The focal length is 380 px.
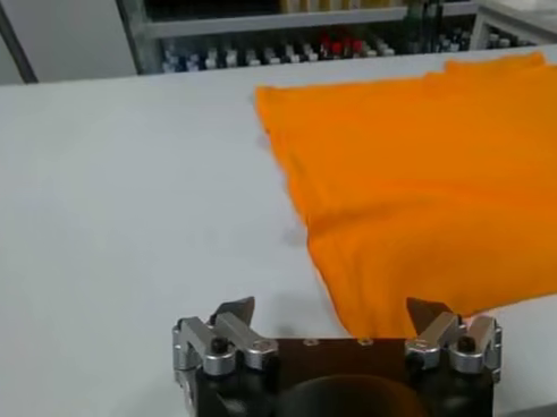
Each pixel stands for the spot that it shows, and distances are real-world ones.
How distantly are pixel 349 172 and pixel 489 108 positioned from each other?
0.250 m

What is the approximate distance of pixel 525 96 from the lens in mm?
500

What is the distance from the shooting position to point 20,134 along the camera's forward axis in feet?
1.651

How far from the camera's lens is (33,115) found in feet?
1.783

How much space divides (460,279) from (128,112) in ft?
1.544

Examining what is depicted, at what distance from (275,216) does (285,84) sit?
31.0 cm

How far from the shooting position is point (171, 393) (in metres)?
0.226

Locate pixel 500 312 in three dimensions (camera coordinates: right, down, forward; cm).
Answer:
(15.6, 7.3, 24.8)

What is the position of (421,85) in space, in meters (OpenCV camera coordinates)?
(0.215, -0.184, 0.547)

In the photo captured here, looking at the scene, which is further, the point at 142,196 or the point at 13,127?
the point at 13,127

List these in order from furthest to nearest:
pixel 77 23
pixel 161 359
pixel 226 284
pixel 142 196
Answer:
pixel 77 23
pixel 142 196
pixel 226 284
pixel 161 359

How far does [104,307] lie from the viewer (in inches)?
11.03

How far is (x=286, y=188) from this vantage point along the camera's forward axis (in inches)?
14.76

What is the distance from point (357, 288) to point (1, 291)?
271mm

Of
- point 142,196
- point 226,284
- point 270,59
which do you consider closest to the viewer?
point 226,284

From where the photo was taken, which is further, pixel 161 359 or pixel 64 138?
pixel 64 138

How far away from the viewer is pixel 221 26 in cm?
122.4

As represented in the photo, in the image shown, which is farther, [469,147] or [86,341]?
[469,147]

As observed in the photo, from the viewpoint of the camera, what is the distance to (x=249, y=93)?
22.13 inches

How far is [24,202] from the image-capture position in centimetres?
38.8

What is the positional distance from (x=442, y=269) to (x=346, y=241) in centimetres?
7.7

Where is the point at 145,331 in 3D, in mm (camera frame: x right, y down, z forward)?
(-90, 84, 261)

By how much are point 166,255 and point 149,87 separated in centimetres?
37.8
